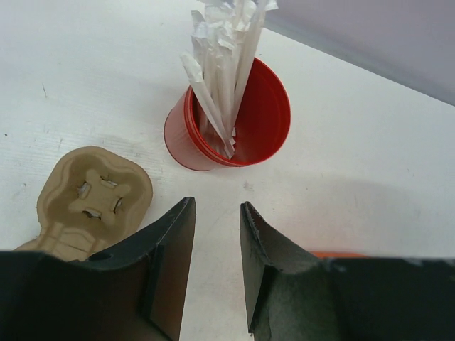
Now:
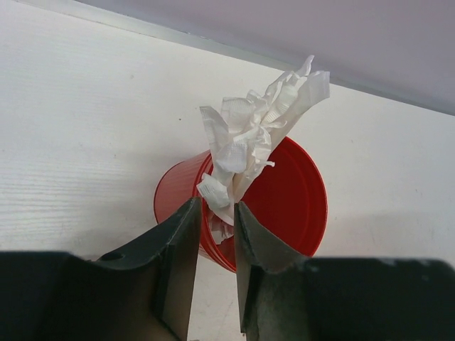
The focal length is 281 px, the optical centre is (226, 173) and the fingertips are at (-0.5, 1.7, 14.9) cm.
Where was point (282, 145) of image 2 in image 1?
[257, 69]
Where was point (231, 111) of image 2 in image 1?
[211, 16]
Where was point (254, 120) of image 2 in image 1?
[225, 23]
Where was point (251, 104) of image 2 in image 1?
[223, 10]
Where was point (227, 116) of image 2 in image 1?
[208, 20]
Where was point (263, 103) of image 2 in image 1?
[231, 11]
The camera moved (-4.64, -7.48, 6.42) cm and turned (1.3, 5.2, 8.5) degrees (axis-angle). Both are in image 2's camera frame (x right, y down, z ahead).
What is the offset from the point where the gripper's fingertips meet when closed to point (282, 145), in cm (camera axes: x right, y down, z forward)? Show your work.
Same point in image 1: (257, 69)
Lens distortion: small
With the camera's turn undone = (257, 69) rotated by (-1.3, -5.2, -8.5) degrees = (216, 75)
Parallax in y = 75 - 145 = -70 px
Pixels from centre = 75 - 173 = -98 px
Depth = (focal length * move down - pixels from centre * move ahead) / parallax = (281 * (-7.48) - (-98) * 6.42) / (-70) = (-2101.88 - (-629.16)) / (-70) = -1472.72 / (-70) = 21.0 cm
Right of the camera = (x - centre x) * depth / focal length = (282 - 226) * 21.0 / 281 = 4.2 cm
Down from the camera = (y - centre y) * depth / focal length = (145 - 173) * 21.0 / 281 = -2.1 cm
Offset = (right, down, depth) - fingertips = (4.2, -2.1, 21.0) - (-0.5, 1.7, 14.9) = (4.7, -3.8, 6.1) cm
Would closing now pinch that exact spot? no
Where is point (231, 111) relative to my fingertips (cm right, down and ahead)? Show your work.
Same point in image 1: (211, 16)
Lens distortion: small
With the camera's turn undone = (211, 16) rotated by (-1.3, -5.2, -8.5) degrees = (163, 28)
Parallax in y = 28 - 111 = -83 px
Pixels from centre = 28 - 173 = -145 px
Depth = (focal length * move down - pixels from centre * move ahead) / parallax = (281 * (-7.48) - (-145) * 6.42) / (-83) = (-2101.88 - (-930.9)) / (-83) = -1170.98 / (-83) = 14.1 cm
Right of the camera = (x - centre x) * depth / focal length = (231 - 226) * 14.1 / 281 = 0.3 cm
Down from the camera = (y - centre y) * depth / focal length = (111 - 173) * 14.1 / 281 = -3.1 cm
Offset = (right, down, depth) - fingertips = (0.3, -3.1, 14.1) - (-0.5, 1.7, 14.9) = (0.8, -4.8, -0.8) cm
Would closing now pinch that exact spot? no
